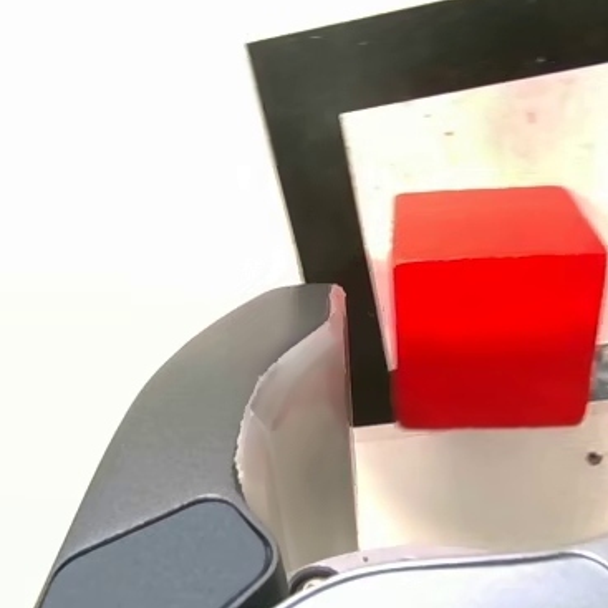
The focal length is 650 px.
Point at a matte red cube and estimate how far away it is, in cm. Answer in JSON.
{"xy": [496, 269], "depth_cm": 12.0}
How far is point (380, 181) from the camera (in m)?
0.155
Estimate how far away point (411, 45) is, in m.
0.139
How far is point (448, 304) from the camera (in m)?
0.124
